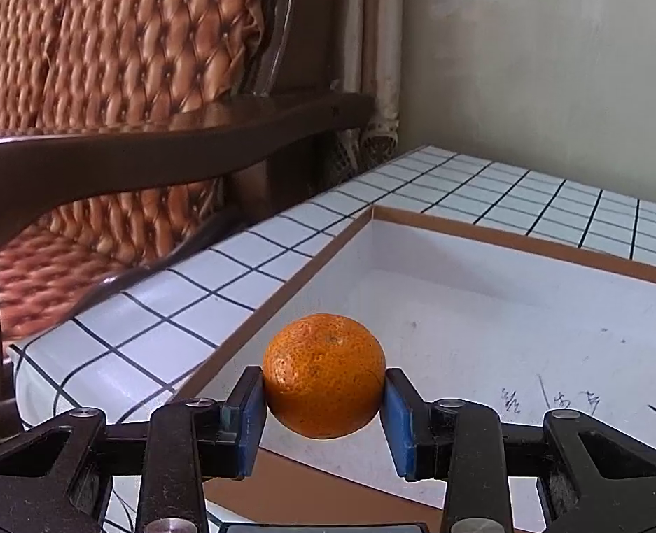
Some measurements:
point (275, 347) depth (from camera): 15 centimetres
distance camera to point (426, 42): 66 centimetres
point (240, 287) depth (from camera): 34 centimetres
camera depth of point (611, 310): 29 centimetres
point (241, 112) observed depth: 51 centimetres
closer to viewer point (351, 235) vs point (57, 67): point (351, 235)
